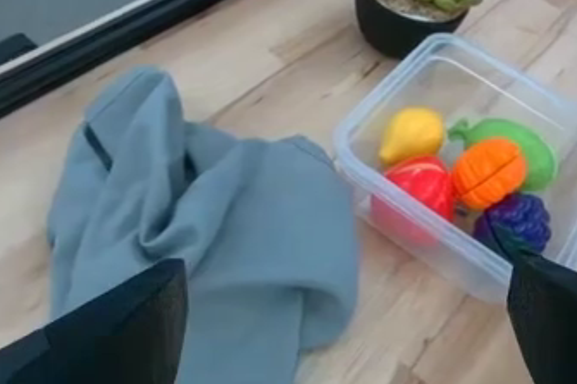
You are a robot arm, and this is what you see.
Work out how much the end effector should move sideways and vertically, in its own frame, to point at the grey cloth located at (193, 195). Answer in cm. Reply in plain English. To center the grey cloth located at (193, 195) on the tool axis, the gripper moves 6.5 cm to the left and 5.6 cm down.
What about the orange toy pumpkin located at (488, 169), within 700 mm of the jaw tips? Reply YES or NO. YES
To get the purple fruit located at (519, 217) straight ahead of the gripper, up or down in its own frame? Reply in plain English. To aim directly at the purple fruit located at (519, 217), the end effector must shift, in its own frame, down.
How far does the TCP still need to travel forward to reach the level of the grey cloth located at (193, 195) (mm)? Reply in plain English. The approach-axis offset between the TCP and the grey cloth located at (193, 195) is 190 mm.
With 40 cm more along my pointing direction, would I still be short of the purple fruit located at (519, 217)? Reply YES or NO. NO
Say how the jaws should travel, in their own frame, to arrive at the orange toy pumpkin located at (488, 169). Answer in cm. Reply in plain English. The TCP reaches the orange toy pumpkin located at (488, 169) after a tool-frame translation of 12.0 cm to the right, 6.4 cm down and 25.9 cm forward.
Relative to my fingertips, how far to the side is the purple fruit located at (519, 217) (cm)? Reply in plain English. In the left-right direction, the purple fruit located at (519, 217) is displaced from the claw by 13.8 cm to the right.
